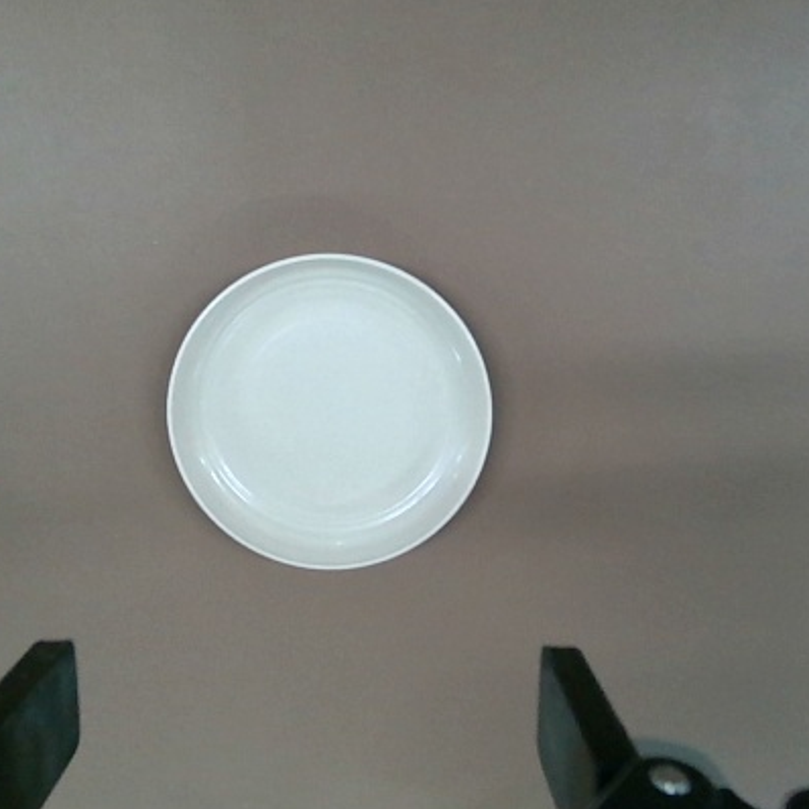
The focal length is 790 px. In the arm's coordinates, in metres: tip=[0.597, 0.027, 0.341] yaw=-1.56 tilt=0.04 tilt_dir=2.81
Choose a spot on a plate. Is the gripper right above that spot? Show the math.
Plate: pixel (332, 399)
Going straight down, the gripper lands at: (352, 388)
Offset right in the image ≈ -0.013 m
Offset up in the image ≈ -0.007 m
Image right, in the arm's axes = (cos(yaw), sin(yaw)) = (cos(-1.56), sin(-1.56)) = (0.011, -1.000)
Image up, in the arm's axes = (-sin(yaw), cos(yaw)) = (1.000, 0.011)
Move = offset right × image right + offset up × image up = -0.013 × (0.011, -1.000) + (-0.007) × (1.000, 0.011) = (-0.007, 0.013) m
Goal = tip + move = (0.597, 0.027) + (-0.007, 0.013) = (0.590, 0.040) m
Length of the move = √((-0.007)² + 0.013²) = 0.015 m
Lined up (within 0.02 m)? 0.015 < 0.02, so yes
